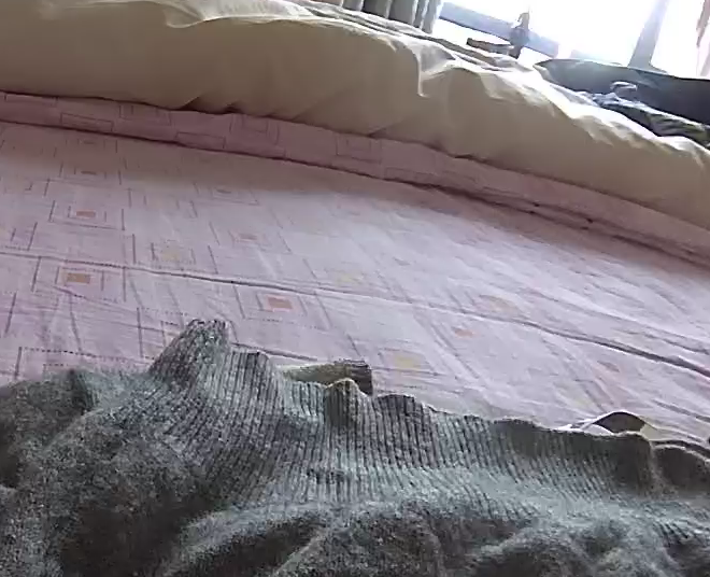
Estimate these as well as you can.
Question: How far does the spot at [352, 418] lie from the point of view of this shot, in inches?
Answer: Around 9.1 inches

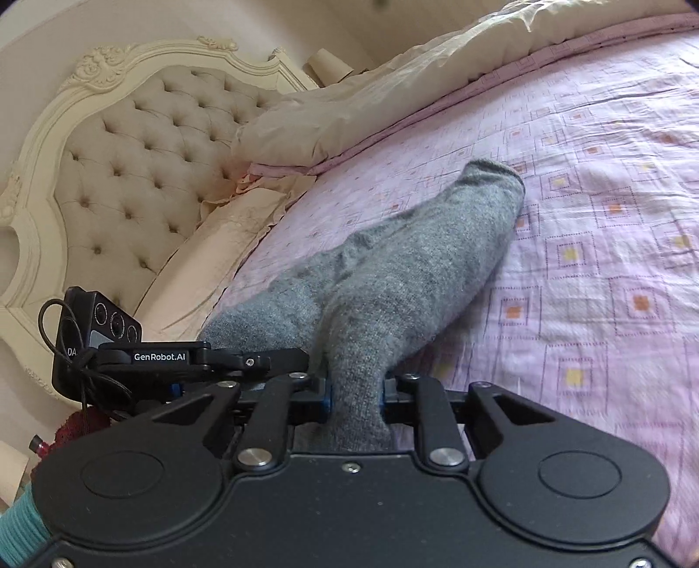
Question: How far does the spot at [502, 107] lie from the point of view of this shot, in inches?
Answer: Around 16.3 inches

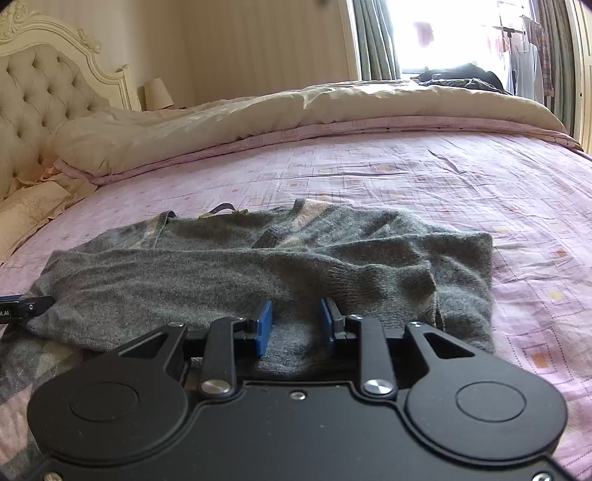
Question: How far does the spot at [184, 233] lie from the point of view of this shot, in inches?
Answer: Around 10.8 inches

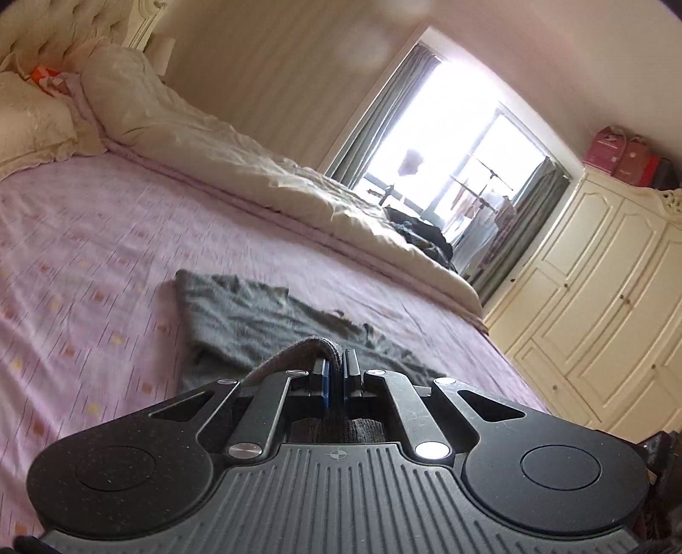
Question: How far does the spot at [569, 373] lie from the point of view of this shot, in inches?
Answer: Around 63.1 inches

